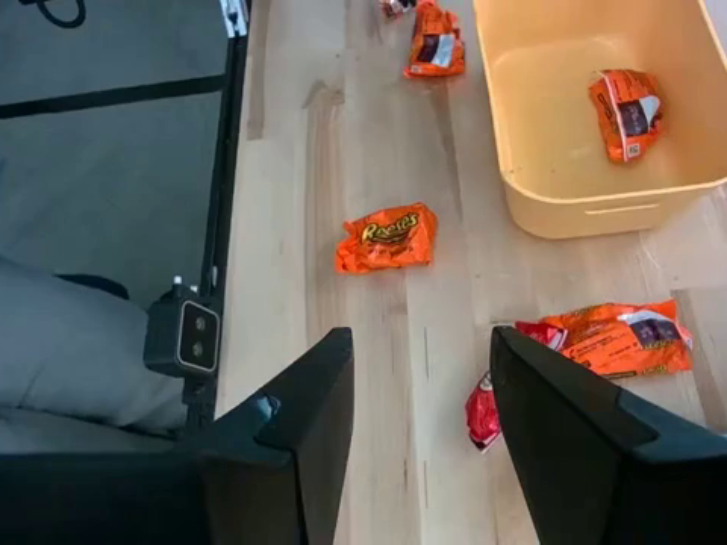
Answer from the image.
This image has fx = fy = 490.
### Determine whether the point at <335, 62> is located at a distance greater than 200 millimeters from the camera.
Yes.

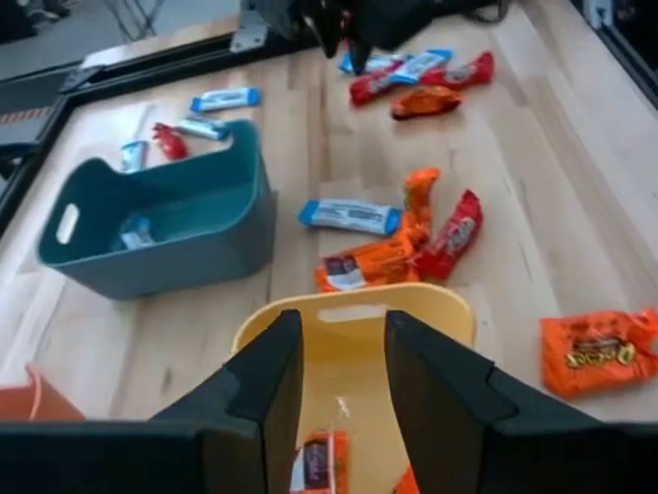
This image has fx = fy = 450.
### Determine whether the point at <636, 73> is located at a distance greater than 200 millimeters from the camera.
Yes.

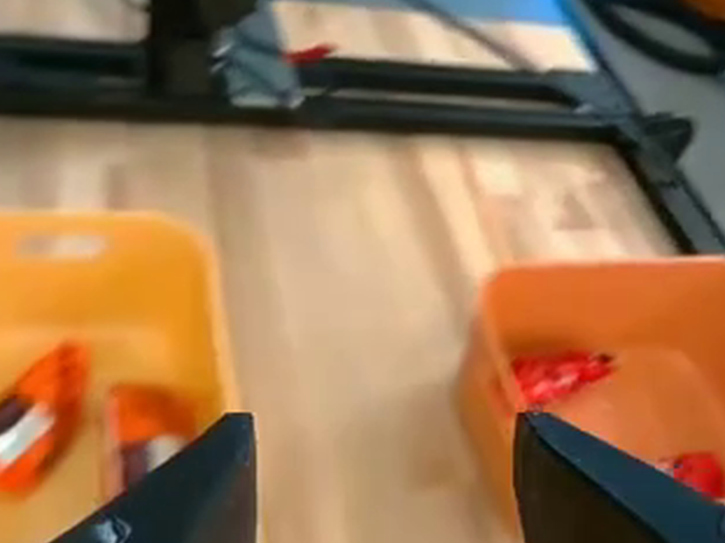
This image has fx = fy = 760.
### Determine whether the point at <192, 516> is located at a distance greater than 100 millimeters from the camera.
No.

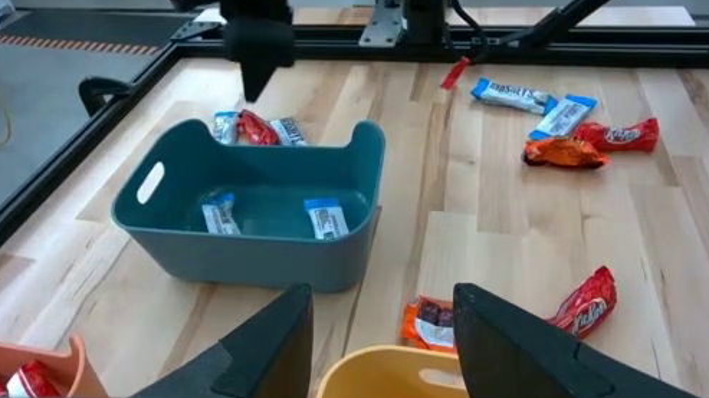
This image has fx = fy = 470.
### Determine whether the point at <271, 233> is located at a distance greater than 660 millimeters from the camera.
No.

